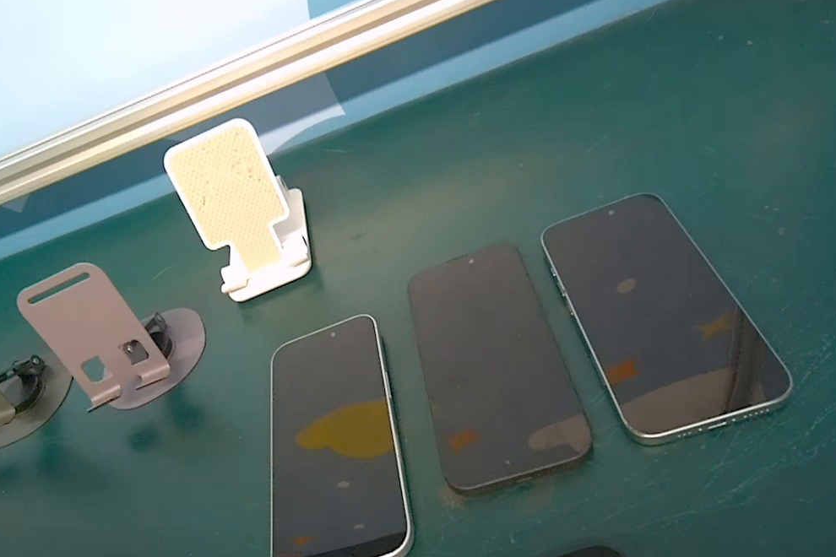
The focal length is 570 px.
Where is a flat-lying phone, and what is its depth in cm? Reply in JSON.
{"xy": [343, 527], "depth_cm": 27.7}
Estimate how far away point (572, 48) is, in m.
0.49
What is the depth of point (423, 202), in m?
0.42
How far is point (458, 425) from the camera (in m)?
0.29
